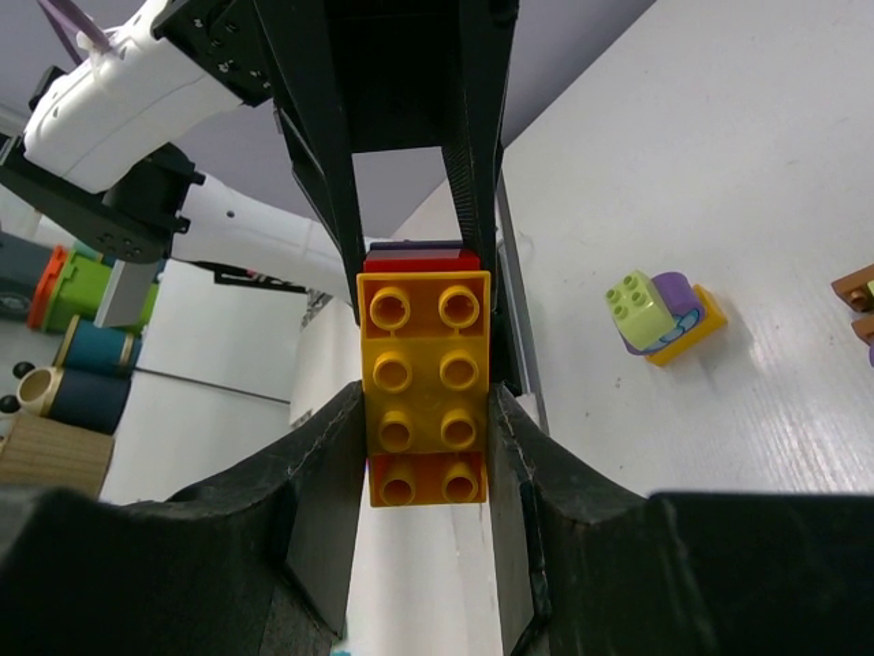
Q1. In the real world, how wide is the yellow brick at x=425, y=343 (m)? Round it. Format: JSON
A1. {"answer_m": 0.03}

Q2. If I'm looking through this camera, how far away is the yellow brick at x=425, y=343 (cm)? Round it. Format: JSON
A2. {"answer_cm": 13}

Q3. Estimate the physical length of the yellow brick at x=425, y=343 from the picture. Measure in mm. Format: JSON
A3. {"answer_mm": 46}

